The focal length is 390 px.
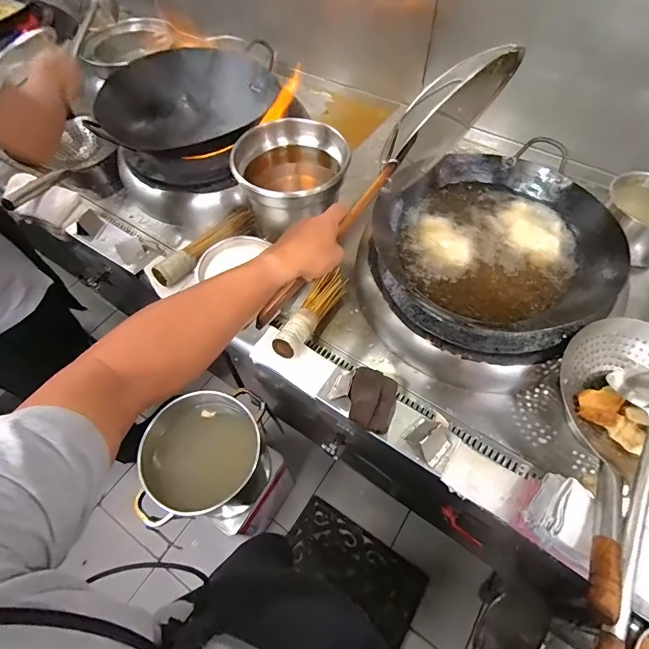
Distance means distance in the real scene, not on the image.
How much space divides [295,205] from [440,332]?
1.227 feet

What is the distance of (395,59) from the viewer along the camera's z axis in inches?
45.44

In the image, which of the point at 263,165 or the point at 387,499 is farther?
the point at 387,499

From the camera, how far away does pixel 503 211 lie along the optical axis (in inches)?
31.30

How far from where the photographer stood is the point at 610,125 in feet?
3.677

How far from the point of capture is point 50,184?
1009mm

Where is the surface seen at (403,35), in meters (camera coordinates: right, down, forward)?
(0.223, -0.814, 1.097)

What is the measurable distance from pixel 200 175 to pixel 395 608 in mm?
1358

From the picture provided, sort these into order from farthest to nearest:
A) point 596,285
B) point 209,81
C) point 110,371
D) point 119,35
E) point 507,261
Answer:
1. point 119,35
2. point 209,81
3. point 507,261
4. point 596,285
5. point 110,371

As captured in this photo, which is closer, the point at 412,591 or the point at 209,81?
the point at 209,81

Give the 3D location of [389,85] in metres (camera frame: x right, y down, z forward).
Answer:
(0.202, -0.742, 1.209)

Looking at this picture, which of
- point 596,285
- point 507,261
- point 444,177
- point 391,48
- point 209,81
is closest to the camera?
point 596,285

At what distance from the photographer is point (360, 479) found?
53.71 inches

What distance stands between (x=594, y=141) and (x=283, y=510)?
1516mm

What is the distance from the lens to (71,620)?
16.8 cm

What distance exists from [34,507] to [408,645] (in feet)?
4.191

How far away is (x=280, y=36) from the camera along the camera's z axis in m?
1.536

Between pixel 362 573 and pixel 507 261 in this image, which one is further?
pixel 362 573

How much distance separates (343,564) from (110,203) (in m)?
1.283

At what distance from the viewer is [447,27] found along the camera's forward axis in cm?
100.1

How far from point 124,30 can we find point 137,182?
654 mm

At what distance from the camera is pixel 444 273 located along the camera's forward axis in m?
0.719

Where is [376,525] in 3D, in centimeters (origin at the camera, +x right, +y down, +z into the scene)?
(17.5, 67.1, 130.3)
